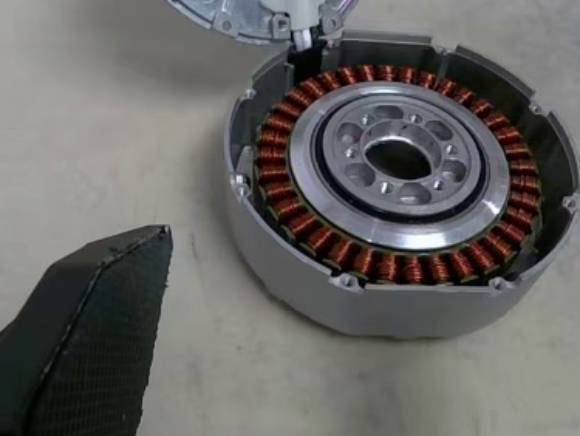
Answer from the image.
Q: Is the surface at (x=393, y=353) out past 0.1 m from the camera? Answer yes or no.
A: Yes
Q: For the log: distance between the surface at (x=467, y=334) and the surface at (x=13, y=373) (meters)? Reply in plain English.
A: 0.116 m
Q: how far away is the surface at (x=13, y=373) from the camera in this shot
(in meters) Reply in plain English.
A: The camera is 0.062 m from the surface at (x=13, y=373).
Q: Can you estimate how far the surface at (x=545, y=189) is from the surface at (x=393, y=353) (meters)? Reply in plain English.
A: Just about 0.062 m.
